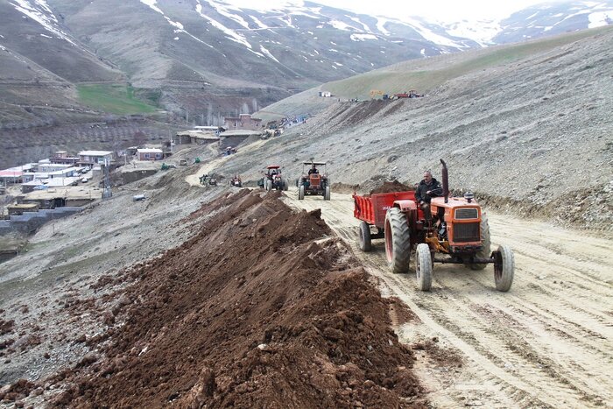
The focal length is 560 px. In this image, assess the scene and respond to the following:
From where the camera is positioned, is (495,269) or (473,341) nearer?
(473,341)

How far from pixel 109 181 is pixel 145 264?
44.1m

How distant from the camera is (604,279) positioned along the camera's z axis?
9750 mm

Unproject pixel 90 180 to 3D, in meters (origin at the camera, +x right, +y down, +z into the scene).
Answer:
(-26.07, -2.86, 67.88)

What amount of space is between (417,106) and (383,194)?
39080 millimetres

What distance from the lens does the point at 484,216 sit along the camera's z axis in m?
10.7

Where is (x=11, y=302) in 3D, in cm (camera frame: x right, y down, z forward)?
(-1032, 344, 1969)

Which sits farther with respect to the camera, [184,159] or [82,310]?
[184,159]

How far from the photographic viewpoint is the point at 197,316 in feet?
34.8

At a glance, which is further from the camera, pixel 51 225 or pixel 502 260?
pixel 51 225

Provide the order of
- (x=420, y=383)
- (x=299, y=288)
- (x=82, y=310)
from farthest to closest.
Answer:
(x=82, y=310) > (x=299, y=288) > (x=420, y=383)

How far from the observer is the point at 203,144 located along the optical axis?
77.1 m

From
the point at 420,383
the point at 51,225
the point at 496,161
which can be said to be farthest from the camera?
the point at 51,225

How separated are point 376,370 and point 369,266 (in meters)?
5.29

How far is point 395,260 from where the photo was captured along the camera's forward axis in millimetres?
10594

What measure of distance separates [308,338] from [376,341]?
869mm

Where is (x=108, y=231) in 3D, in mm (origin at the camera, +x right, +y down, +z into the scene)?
(-10620, 1454, 30094)

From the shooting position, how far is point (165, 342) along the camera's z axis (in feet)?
32.2

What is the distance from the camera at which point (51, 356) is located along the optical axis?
1248 centimetres

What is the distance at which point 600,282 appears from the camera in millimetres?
9617

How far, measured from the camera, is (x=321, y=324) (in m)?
6.84

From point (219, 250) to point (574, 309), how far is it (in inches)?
403

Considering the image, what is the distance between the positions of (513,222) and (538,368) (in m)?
10.7
